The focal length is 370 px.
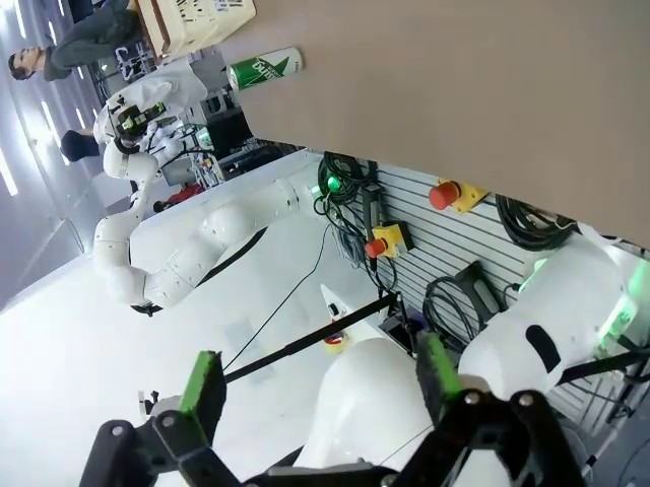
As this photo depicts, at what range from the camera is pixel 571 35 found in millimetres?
205

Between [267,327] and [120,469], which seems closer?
[120,469]

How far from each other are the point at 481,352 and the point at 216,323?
2008 mm

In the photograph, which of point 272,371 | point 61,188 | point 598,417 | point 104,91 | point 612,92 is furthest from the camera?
point 104,91

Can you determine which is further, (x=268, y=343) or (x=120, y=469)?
(x=268, y=343)

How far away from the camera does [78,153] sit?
64.52 inches

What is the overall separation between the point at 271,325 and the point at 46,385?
1603mm

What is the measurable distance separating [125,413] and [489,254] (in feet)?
7.918

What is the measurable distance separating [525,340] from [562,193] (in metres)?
0.160

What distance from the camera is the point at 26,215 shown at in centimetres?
239.5

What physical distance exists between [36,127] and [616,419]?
4.849m

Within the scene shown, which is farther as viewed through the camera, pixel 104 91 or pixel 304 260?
pixel 104 91

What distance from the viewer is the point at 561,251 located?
0.432 meters

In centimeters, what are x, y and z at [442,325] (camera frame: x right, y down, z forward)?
(30.8, 19.4, 90.6)

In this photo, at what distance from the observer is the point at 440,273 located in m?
0.815

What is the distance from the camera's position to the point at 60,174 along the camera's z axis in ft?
11.335

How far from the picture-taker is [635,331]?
0.373 m

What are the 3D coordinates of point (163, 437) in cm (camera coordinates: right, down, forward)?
(-4.5, 5.2, 8.5)

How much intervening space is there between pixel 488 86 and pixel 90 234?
4778mm

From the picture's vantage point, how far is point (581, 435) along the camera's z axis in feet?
1.791

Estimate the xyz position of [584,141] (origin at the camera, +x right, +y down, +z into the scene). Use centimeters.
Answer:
(22.4, -9.4, 24.7)

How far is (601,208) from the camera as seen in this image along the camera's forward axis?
0.260m

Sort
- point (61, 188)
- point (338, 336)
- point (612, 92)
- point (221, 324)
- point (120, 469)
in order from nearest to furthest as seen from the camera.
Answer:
point (120, 469) → point (612, 92) → point (338, 336) → point (221, 324) → point (61, 188)
